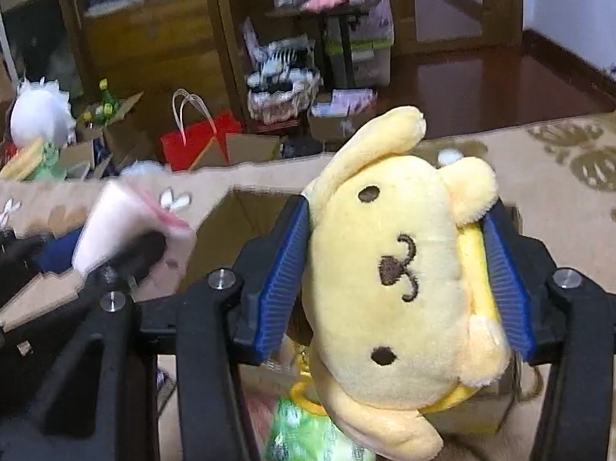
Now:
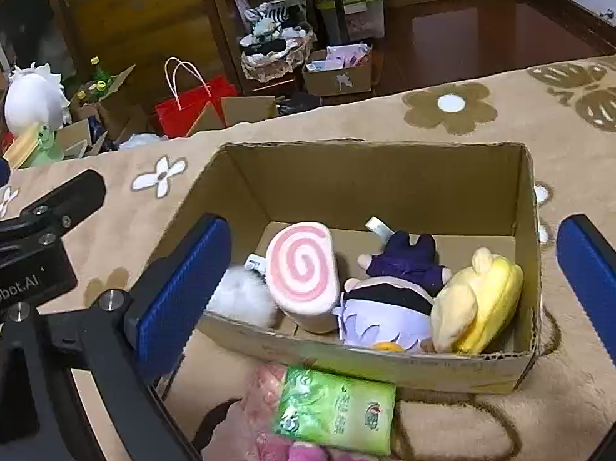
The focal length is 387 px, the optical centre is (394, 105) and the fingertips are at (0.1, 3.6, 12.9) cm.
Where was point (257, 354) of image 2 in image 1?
[253, 385]
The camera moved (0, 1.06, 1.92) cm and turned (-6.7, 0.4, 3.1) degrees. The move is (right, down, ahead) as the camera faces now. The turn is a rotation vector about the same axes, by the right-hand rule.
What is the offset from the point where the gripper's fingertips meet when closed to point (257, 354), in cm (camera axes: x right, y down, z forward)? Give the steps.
Same point in image 1: (253, 385)
Lens distortion: too large to triangulate
Depth by eye ≈ 22.9 cm
Right of the camera ≈ -10.1 cm
Down from the camera ≈ 18.4 cm
From the fingertips = (right, down, depth) − fingertips = (-10.1, 18.4, 22.9) − (0.1, 3.6, 12.9) = (-10.2, 14.8, 10.0) cm
Would the fingertips close on that exact spot? no
